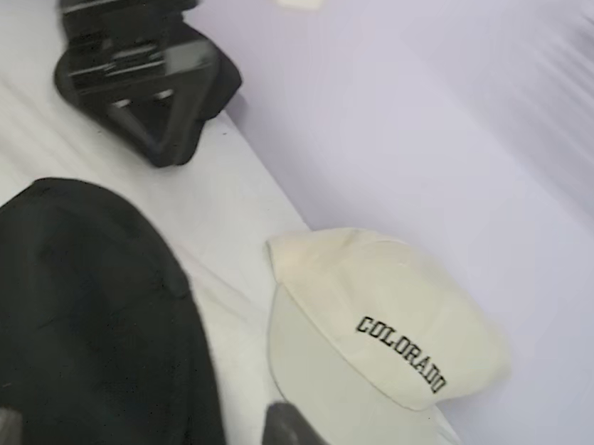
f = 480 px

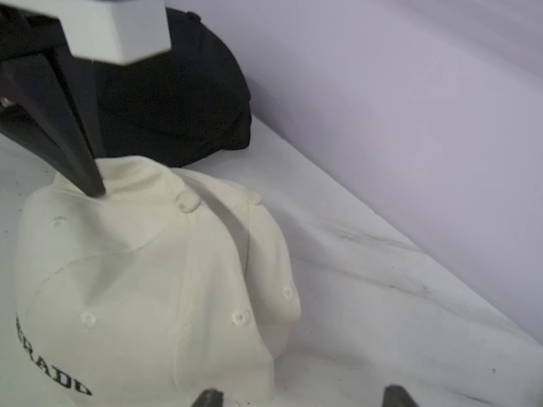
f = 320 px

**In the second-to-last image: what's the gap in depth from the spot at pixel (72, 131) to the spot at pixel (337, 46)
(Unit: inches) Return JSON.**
{"answer_in": 6.3}

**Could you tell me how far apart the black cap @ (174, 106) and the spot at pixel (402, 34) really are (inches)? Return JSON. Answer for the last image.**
{"answer_in": 10.0}

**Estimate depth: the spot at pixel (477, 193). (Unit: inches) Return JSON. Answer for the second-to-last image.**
{"answer_in": 21.0}

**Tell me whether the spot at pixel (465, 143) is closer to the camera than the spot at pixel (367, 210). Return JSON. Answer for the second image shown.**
{"answer": true}

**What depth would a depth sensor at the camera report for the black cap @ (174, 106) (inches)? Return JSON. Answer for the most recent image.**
{"answer_in": 14.2}

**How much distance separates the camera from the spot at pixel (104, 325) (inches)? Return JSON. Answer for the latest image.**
{"answer_in": 6.2}

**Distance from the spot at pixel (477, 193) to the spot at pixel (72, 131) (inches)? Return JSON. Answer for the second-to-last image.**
{"answer_in": 15.4}

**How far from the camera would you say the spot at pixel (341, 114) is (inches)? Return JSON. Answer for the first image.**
{"answer_in": 23.0}

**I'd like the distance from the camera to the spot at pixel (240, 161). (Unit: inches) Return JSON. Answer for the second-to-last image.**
{"answer_in": 22.9}

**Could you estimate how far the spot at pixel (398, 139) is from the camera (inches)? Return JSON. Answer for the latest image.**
{"answer_in": 15.2}

